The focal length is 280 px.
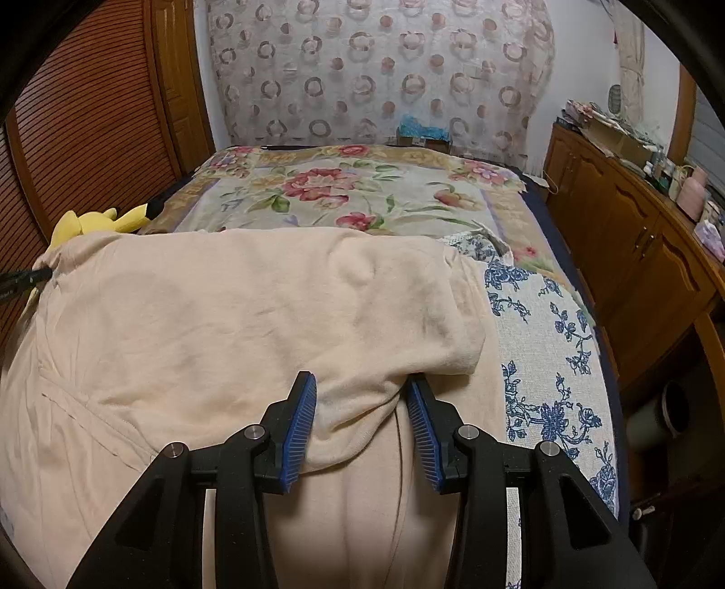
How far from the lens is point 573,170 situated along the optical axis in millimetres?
1151

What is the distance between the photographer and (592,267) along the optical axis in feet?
3.509

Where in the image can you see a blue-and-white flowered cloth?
[544,363]

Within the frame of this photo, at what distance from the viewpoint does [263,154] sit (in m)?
1.189

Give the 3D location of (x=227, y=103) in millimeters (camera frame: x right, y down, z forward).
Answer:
(-971, -1547, 1533)

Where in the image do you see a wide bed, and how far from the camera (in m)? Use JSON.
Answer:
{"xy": [535, 236], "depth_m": 0.828}

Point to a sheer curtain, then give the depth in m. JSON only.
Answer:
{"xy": [376, 73], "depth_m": 1.309}

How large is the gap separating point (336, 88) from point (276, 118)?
0.485 m

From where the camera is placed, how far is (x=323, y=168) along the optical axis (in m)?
1.105

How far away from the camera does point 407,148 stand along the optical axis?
121.8 centimetres

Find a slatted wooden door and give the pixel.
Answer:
(91,118)

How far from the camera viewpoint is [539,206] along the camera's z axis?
0.972 m

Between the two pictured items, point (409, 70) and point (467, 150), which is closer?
point (409, 70)

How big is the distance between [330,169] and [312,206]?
0.300 meters

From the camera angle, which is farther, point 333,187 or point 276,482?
point 333,187

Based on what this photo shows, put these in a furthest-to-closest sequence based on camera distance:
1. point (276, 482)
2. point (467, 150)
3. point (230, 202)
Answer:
point (467, 150) → point (230, 202) → point (276, 482)

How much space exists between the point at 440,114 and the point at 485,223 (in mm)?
1130

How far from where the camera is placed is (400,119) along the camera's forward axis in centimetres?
153.2

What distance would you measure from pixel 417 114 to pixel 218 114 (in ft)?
4.742

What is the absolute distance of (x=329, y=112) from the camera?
5.117ft

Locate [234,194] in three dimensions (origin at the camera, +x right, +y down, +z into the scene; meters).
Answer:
(-0.501, -0.479, 1.005)
